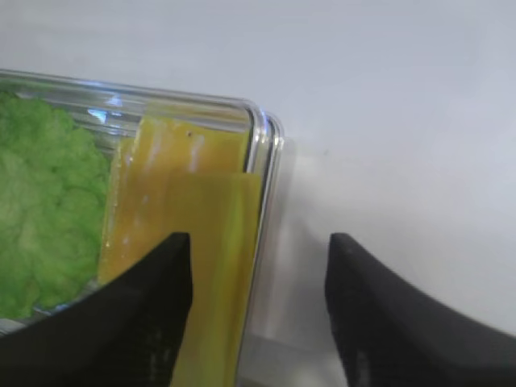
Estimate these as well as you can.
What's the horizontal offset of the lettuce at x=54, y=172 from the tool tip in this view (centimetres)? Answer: 10.8 centimetres to the left
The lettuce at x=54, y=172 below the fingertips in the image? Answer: no
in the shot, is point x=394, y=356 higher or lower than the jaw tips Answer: lower
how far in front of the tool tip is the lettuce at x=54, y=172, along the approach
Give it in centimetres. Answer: 9.3 centimetres
